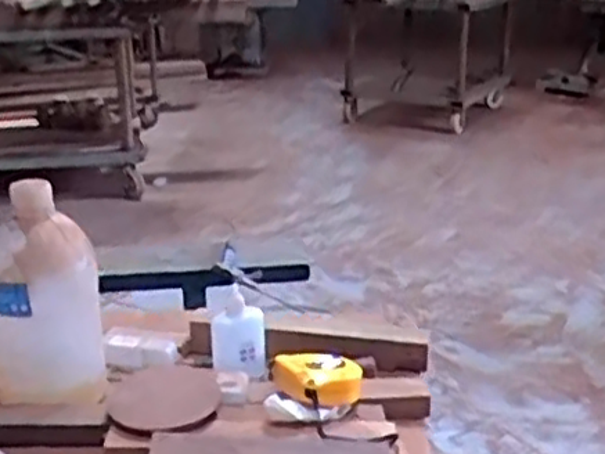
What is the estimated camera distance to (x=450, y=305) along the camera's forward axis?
2.516 metres

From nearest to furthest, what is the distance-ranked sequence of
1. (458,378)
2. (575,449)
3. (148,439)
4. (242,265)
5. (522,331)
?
(148,439)
(242,265)
(575,449)
(458,378)
(522,331)

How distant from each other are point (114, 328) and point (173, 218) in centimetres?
200.8

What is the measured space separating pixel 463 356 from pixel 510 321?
0.289 metres

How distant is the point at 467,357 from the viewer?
7.149 feet

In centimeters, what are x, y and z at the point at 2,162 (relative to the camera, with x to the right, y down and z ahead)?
(-95.4, -20.4, 273.3)

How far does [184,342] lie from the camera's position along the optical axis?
0.864 m

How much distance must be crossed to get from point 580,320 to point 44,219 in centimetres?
195.0

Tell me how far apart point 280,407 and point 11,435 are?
223 millimetres

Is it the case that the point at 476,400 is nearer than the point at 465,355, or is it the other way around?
the point at 476,400

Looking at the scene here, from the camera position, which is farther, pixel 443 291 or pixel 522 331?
pixel 443 291

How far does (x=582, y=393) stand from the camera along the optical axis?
2.028 meters

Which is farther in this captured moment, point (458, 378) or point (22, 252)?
point (458, 378)

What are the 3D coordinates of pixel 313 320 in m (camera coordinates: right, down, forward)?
(0.031, 0.258, 2.368)

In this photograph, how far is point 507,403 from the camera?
2001 mm

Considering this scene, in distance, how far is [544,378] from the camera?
6.902ft

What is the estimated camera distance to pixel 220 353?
2.617ft

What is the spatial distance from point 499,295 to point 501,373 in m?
0.493

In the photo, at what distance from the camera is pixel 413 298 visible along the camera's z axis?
2.580 meters

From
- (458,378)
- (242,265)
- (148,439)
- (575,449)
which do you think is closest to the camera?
(148,439)

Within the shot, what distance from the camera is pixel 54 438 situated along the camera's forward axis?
0.718 m

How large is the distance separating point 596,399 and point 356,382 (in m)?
1.450

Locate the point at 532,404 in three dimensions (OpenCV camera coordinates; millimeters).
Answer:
(536, 415, 1991)
